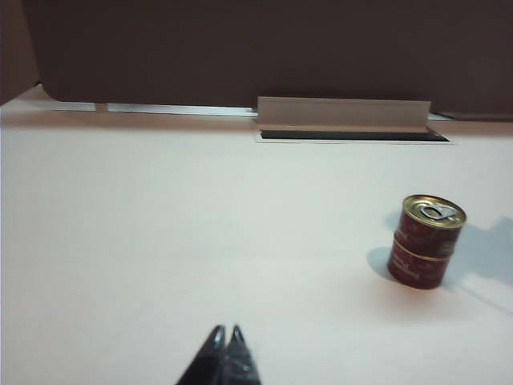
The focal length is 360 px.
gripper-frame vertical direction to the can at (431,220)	down
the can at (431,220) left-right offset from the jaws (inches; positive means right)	6.1
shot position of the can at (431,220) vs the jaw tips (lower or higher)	higher
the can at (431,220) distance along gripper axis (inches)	8.2
